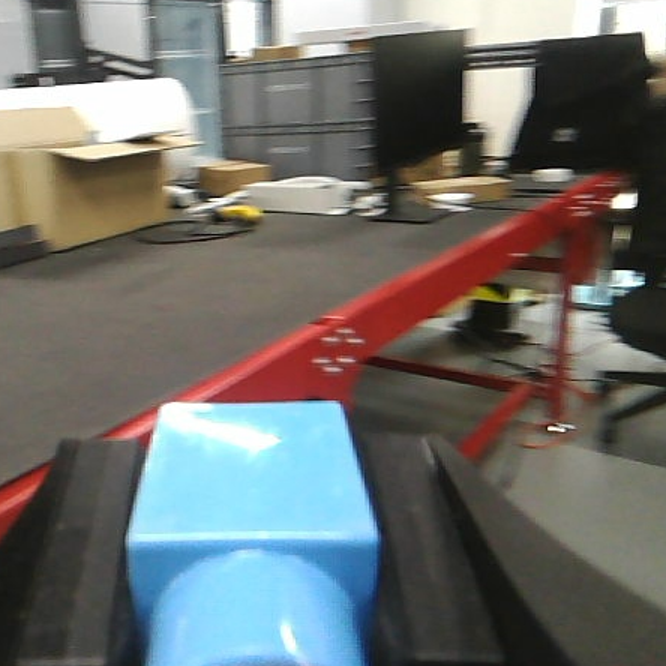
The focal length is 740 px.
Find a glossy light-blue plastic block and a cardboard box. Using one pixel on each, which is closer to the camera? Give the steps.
Glossy light-blue plastic block: at (252, 531), depth ≈ 8.9 cm
Cardboard box: at (78, 192), depth ≈ 173.3 cm
Depths: 8.9 < 173.3
Closer: glossy light-blue plastic block
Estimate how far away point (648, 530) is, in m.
2.633
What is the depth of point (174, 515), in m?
0.092
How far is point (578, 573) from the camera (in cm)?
8.1
